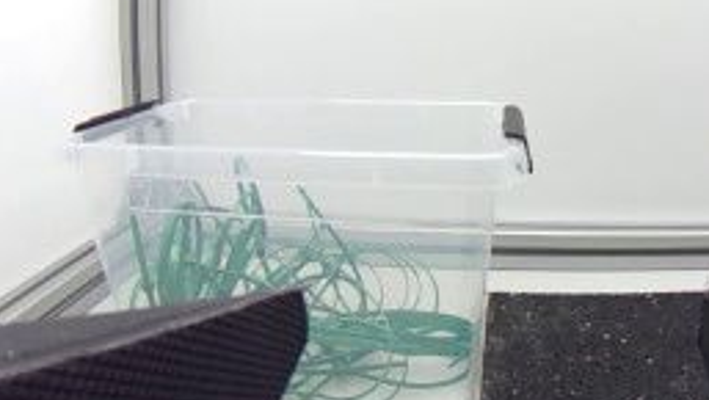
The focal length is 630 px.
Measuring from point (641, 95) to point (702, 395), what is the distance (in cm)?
33.3

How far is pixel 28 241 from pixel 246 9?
32.2 centimetres

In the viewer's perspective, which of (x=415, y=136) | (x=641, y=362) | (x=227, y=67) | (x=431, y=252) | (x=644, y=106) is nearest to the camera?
(x=431, y=252)

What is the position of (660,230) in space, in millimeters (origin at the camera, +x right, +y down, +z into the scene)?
(302, 35, 570)

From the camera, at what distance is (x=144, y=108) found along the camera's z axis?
0.46 metres

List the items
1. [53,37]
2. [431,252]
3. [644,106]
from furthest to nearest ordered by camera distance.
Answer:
1. [644,106]
2. [53,37]
3. [431,252]

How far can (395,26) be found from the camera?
23.75 inches

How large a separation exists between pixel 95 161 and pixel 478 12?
0.39 m

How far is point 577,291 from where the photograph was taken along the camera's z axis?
0.54m

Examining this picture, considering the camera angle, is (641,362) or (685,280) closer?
(641,362)

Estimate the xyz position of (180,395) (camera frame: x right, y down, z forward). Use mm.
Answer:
(-25, 27, 81)

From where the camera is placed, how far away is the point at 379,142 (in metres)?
0.48

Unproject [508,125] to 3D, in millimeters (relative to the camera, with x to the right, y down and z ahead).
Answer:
(88, -43, 348)

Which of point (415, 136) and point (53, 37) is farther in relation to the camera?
point (53, 37)

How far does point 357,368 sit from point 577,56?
38.4 centimetres

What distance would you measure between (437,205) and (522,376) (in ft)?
0.52

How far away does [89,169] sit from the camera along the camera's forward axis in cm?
36.6

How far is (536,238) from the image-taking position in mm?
588

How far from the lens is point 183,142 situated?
0.50 m

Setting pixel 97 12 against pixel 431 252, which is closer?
pixel 431 252

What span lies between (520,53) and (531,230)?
6.94 inches

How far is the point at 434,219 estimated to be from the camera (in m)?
0.31

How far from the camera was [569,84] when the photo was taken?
0.58m
